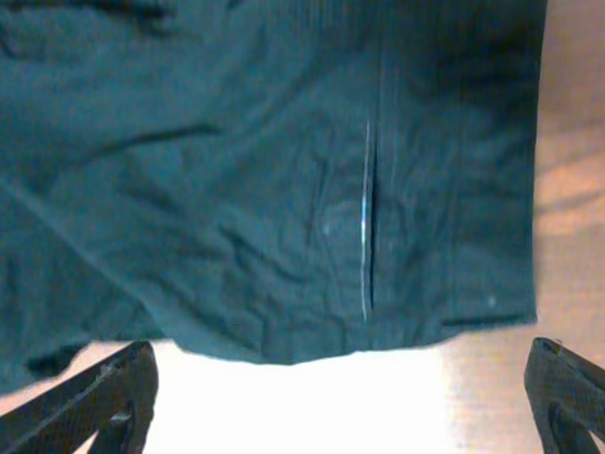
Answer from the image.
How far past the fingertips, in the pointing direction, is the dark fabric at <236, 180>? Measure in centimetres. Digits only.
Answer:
17.3
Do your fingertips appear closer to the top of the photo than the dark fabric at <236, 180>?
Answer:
no
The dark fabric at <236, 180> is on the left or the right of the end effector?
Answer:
left
